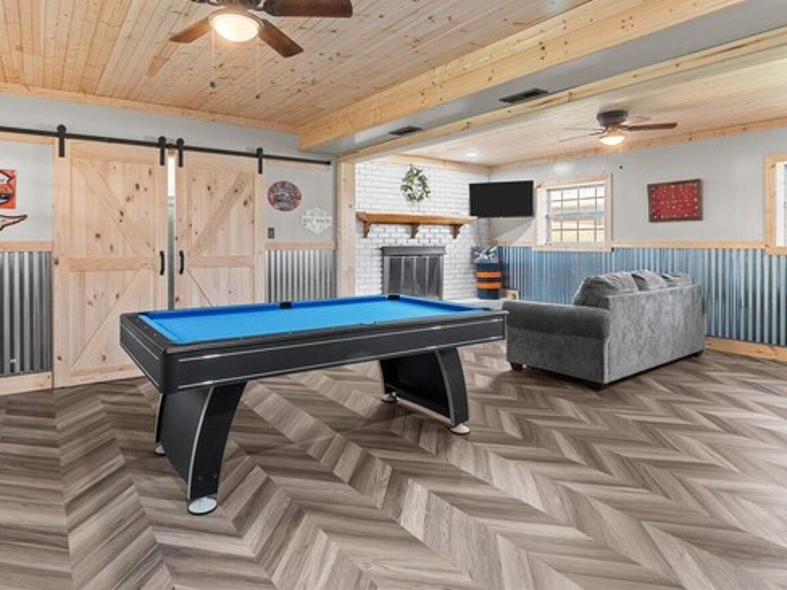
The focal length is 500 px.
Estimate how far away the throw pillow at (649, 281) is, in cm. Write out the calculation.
Edges: (635, 282), (665, 279)
Real size ≈ 29.4 cm
Size in the image = √((665 - 635)² + (282 - 279)²) = 30 px
Depth = focal length × real size / size in the image = 500 × 29.4 / 30 = 490.0 cm
